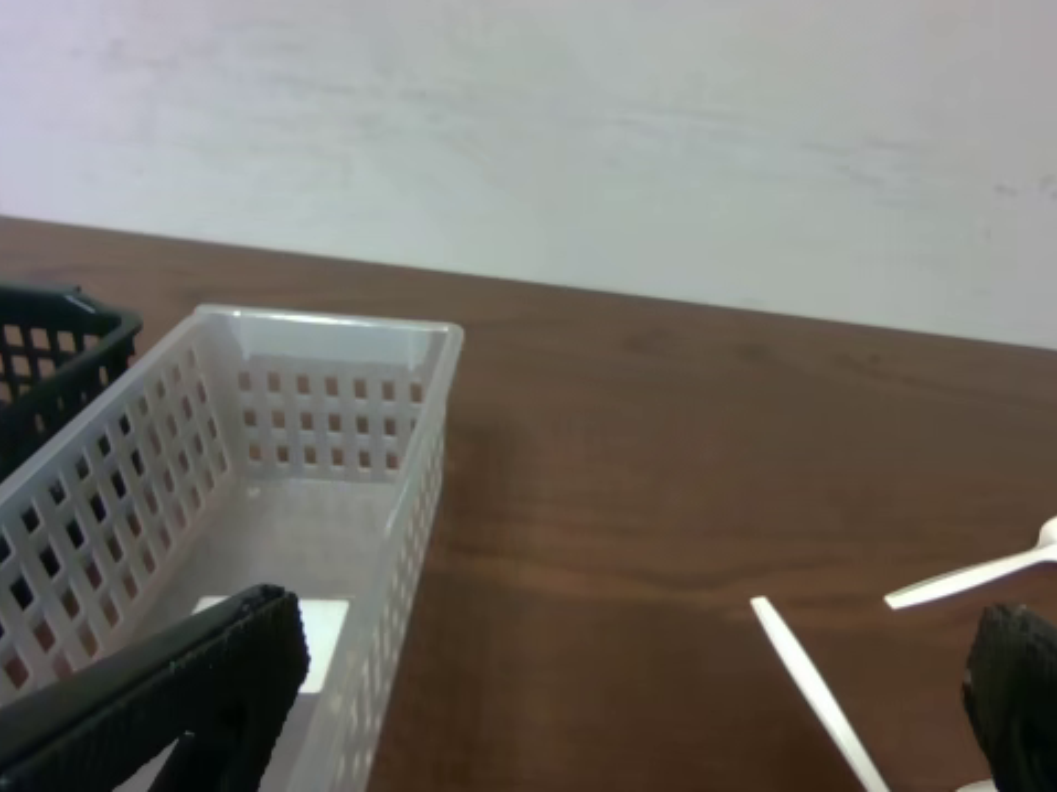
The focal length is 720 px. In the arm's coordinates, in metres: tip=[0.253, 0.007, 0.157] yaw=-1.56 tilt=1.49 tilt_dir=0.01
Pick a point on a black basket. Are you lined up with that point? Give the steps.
Black basket: pixel (31, 347)
Spot straight below the gripper: below the image
Offset right in the image ≈ -0.280 m
Offset up in the image ≈ 0.234 m
Image right, in the arm's axes = (cos(yaw), sin(yaw)) = (cos(-1.56), sin(-1.56)) = (0.011, -1.000)
Image up, in the arm's axes = (-sin(yaw), cos(yaw)) = (1.000, 0.011)
Move = offset right * image right + offset up * image up = -0.280 * (0.011, -1.000) + 0.234 * (1.000, 0.011) = (0.231, 0.283) m
New position = tip + move = (0.253, 0.007) + (0.231, 0.283) = (0.484, 0.290) m
Distance to move = sqrt(0.231^2 + 0.283^2) = 0.365 m
Lined up (within 0.02 m)? 0.365 >= 0.02, so no
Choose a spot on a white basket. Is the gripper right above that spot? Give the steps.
White basket: pixel (243, 473)
Spot straight below the gripper: below the image
Offset right in the image ≈ -0.193 m
Offset up in the image ≈ 0.231 m
Image right, in the arm's axes = (cos(yaw), sin(yaw)) = (cos(-1.56), sin(-1.56)) = (0.011, -1.000)
Image up, in the arm's axes = (-sin(yaw), cos(yaw)) = (1.000, 0.011)
Move = offset right * image right + offset up * image up = -0.193 * (0.011, -1.000) + 0.231 * (1.000, 0.011) = (0.229, 0.196) m
New position = tip + move = (0.253, 0.007) + (0.229, 0.196) = (0.482, 0.203) m
Distance to move = sqrt(0.229^2 + 0.196^2) = 0.301 m
Lined up (within 0.02 m)? 0.301 >= 0.02, so no
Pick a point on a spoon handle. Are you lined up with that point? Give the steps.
Spoon handle: pixel (949, 583)
Spot straight below the gripper: below the image
Offset right in the image ≈ 0.171 m
Offset up in the image ≈ 0.205 m
Image right, in the arm's axes = (cos(yaw), sin(yaw)) = (cos(-1.56), sin(-1.56)) = (0.011, -1.000)
Image up, in the arm's axes = (-sin(yaw), cos(yaw)) = (1.000, 0.011)
Move = offset right * image right + offset up * image up = 0.171 * (0.011, -1.000) + 0.205 * (1.000, 0.011) = (0.207, -0.169) m
New position = tip + move = (0.253, 0.007) + (0.207, -0.169) = (0.460, -0.162) m
Distance to move = sqrt(0.207^2 + (-0.169)^2) = 0.267 m
Lined up (within 0.02 m)? 0.267 >= 0.02, so no
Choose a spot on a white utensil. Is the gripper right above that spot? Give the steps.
White utensil: pixel (797, 660)
Spot straight below the gripper: below the image
Offset right in the image ≈ 0.082 m
Offset up in the image ≈ 0.150 m
Image right, in the arm's axes = (cos(yaw), sin(yaw)) = (cos(-1.56), sin(-1.56)) = (0.011, -1.000)
Image up, in the arm's axes = (-sin(yaw), cos(yaw)) = (1.000, 0.011)
Move = offset right * image right + offset up * image up = 0.082 * (0.011, -1.000) + 0.150 * (1.000, 0.011) = (0.151, -0.080) m
New position = tip + move = (0.253, 0.007) + (0.151, -0.080) = (0.404, -0.073) m
Distance to move = sqrt(0.151^2 + (-0.080)^2) = 0.171 m
Lined up (within 0.02 m)? 0.171 >= 0.02, so no
